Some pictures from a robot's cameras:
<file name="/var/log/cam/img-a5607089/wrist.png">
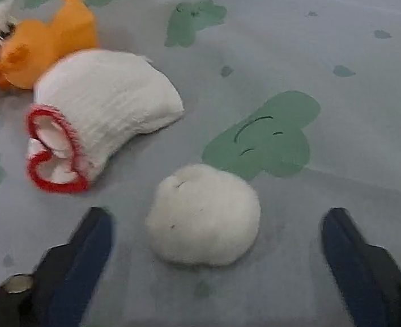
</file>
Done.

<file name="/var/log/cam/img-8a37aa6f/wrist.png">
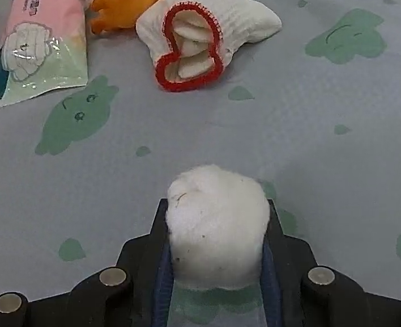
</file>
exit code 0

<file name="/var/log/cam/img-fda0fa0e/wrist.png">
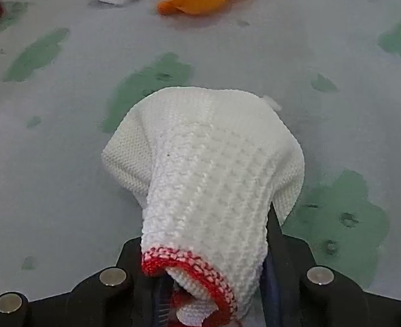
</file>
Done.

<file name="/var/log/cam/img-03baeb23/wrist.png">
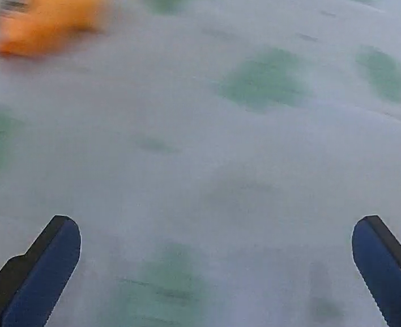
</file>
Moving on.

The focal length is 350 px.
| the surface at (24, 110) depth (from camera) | 172mm |
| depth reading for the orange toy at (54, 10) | 184mm |
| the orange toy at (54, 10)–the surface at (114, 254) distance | 147mm |
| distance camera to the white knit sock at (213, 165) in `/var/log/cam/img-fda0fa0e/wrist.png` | 94mm |
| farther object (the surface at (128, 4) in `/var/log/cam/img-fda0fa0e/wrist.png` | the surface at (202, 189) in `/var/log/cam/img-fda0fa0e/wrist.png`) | the surface at (128, 4) in `/var/log/cam/img-fda0fa0e/wrist.png` |
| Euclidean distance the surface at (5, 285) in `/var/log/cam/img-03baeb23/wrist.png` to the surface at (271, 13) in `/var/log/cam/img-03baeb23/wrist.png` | 254mm |
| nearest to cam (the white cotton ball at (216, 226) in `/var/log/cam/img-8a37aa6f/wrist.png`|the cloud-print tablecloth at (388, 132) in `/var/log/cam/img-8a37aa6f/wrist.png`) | the white cotton ball |
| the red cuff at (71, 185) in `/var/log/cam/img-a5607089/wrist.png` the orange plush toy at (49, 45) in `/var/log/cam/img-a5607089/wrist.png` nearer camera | the red cuff |
